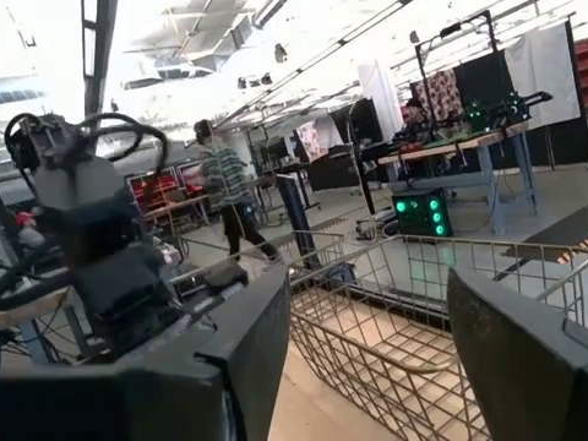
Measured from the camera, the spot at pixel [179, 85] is 5758 millimetres away.
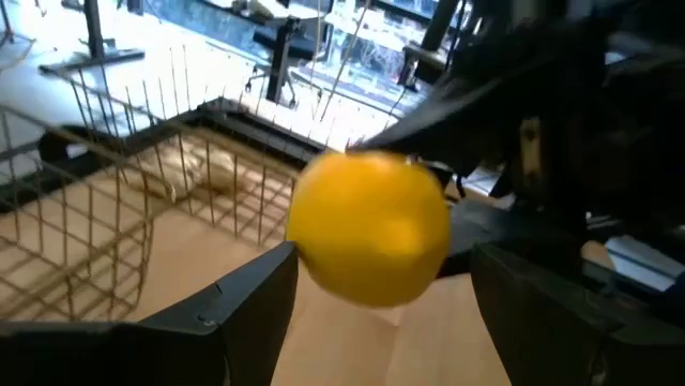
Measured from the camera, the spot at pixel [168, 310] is 63 millimetres away.
